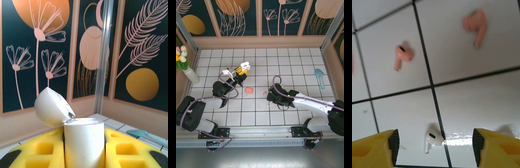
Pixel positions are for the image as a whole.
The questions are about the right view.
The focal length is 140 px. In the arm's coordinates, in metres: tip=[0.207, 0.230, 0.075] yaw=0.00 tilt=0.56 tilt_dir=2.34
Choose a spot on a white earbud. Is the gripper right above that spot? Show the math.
White earbud: pixel (431, 139)
Spot straight below the gripper: (458, 112)
Gap right in the picture ≈ -0.028 m
Gap up in the picture ≈ -0.031 m
Picture right, in the arm's axes = (cos(yaw), sin(yaw)) = (cos(0.00), sin(0.00)) = (1.000, 0.000)
Picture up, in the arm's axes = (-sin(yaw), cos(yaw)) = (0.000, 1.000)
Move = gap right · picture right + gap up · picture up = -0.028 · (1.000, 0.000) + (-0.031) · (0.000, 1.000) = (-0.028, -0.031) m
Target = tip + move = (0.207, 0.230) + (-0.028, -0.031) = (0.179, 0.199) m
Distance to move = √((-0.028)² + (-0.031)²) = 0.042 m
Lined up (within 0.02 m)? 0.042 ≥ 0.02, so no
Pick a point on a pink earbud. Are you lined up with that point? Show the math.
Pink earbud: pixel (402, 56)
Spot straight below the gripper: (458, 112)
Gap right in the picture ≈ -0.060 m
Gap up in the picture ≈ 0.065 m
Picture right, in the arm's axes = (cos(yaw), sin(yaw)) = (cos(0.00), sin(0.00)) = (1.000, 0.000)
Picture up, in the arm's axes = (-sin(yaw), cos(yaw)) = (0.000, 1.000)
Move = gap right · picture right + gap up · picture up = -0.060 · (1.000, 0.000) + 0.065 · (0.000, 1.000) = (-0.060, 0.065) m
Target = tip + move = (0.207, 0.230) + (-0.060, 0.065) = (0.147, 0.295) m
Distance to move = √((-0.060)² + 0.065²) = 0.088 m
Lined up (within 0.02 m)? 0.088 ≥ 0.02, so no
